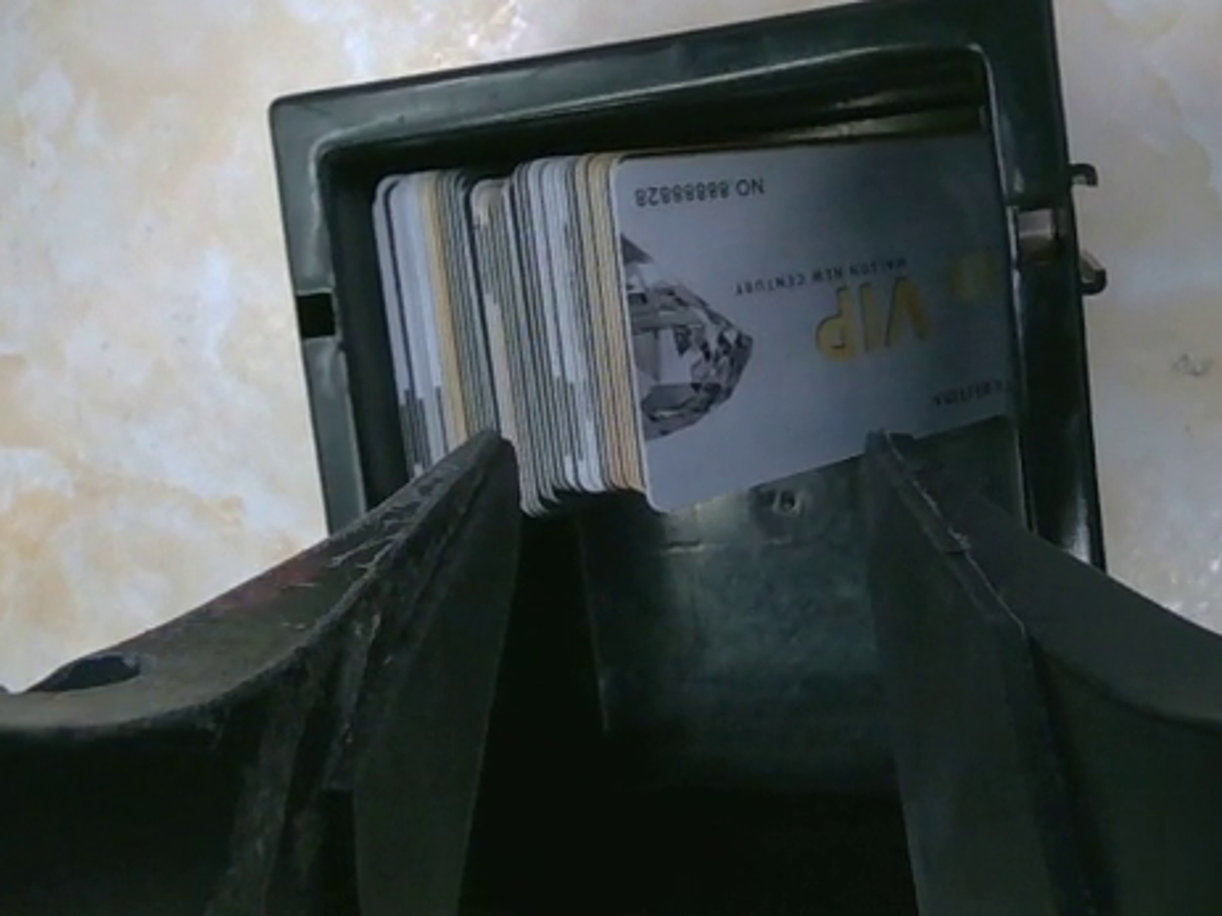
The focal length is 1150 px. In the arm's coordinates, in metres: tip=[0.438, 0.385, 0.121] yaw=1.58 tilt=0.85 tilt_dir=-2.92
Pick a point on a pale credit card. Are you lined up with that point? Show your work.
Pale credit card: at (811, 254)
Where the gripper would land if lowered vertically: (747, 414)
Error right in the picture ≈ 0.008 m
Error up in the picture ≈ 0.026 m
Picture right, in the arm's axes = (cos(yaw), sin(yaw)) = (cos(1.58), sin(1.58)) = (-0.009, 1.000)
Picture up, in the arm's axes = (-sin(yaw), cos(yaw)) = (-1.000, -0.009)
Move = error right × picture right + error up × picture up = 0.008 × (-0.009, 1.000) + 0.026 × (-1.000, -0.009) = (-0.026, 0.008) m
Target = tip + move = (0.438, 0.385) + (-0.026, 0.008) = (0.412, 0.393) m
Length of the move = √((-0.026)² + 0.008²) = 0.027 m
Lined up (within 0.02 m)? 0.027 ≥ 0.02, so no
